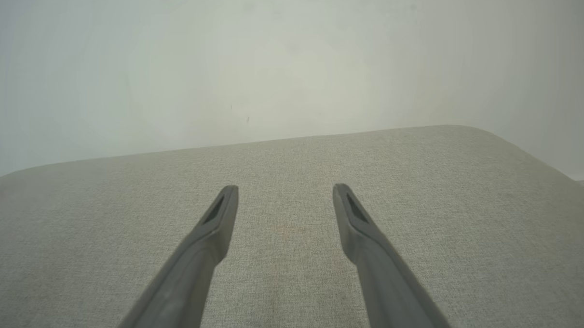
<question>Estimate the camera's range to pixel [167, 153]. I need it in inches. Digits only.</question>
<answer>18.1</answer>
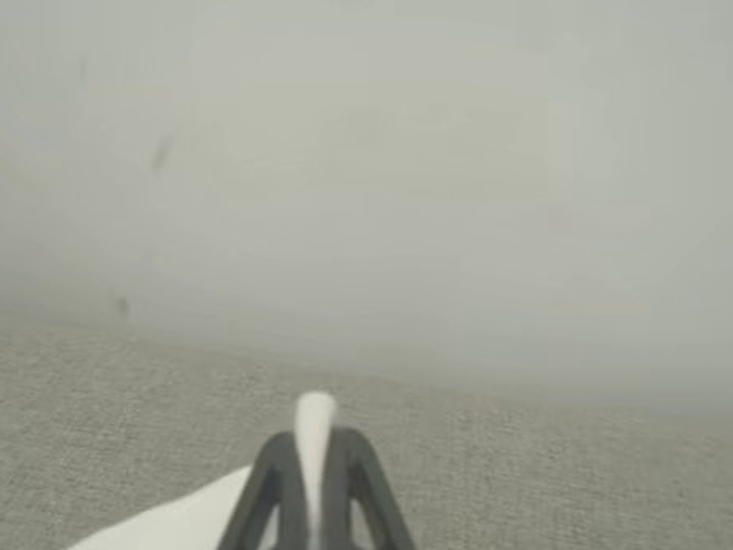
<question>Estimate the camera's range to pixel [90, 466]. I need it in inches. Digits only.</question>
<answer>7.6</answer>
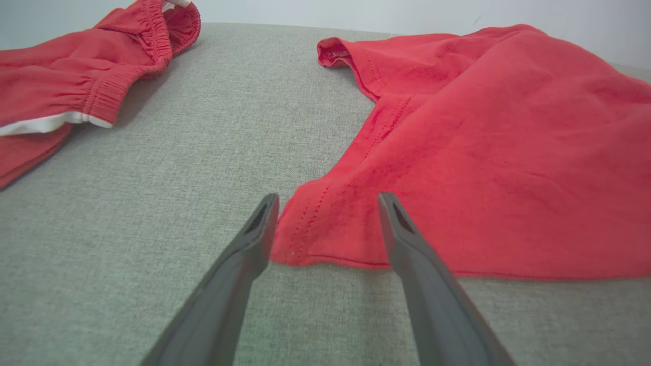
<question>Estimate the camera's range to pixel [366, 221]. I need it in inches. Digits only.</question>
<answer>5.2</answer>
